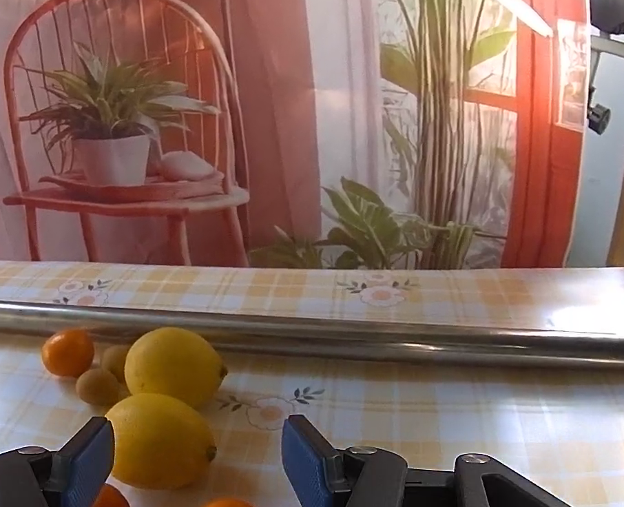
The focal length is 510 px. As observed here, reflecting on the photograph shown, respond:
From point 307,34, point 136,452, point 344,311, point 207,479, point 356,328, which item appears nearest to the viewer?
point 136,452

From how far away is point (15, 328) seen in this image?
390 millimetres

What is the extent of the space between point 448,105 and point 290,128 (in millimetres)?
226

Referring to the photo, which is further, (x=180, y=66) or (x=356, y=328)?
(x=180, y=66)

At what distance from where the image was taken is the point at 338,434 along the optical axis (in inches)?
12.01

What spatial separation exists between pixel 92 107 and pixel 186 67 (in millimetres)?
174

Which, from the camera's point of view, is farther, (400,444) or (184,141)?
(184,141)

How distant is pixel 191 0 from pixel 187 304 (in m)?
0.45

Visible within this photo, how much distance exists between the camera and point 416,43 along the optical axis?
63.6cm

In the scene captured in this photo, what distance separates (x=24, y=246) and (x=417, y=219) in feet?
2.36

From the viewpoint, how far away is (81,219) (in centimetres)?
84.7

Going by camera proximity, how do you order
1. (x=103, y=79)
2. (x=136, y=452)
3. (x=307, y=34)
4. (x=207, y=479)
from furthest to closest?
(x=103, y=79)
(x=307, y=34)
(x=207, y=479)
(x=136, y=452)

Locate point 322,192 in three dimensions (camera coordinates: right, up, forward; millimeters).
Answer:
(17, 90, 769)

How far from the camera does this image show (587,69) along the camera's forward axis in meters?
0.60

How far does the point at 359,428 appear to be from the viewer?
30.8 centimetres

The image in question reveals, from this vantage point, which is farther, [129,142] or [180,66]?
[129,142]

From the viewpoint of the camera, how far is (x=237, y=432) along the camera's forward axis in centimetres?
30.6

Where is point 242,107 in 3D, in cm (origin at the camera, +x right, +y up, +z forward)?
(-9.4, 21.1, 72.2)

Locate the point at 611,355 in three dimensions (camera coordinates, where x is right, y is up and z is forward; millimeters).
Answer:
(228, -67, 333)

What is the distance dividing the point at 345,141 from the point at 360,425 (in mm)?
488

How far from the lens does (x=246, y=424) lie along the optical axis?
0.31 m

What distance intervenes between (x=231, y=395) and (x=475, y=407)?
166 millimetres

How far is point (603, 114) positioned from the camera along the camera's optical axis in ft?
2.65
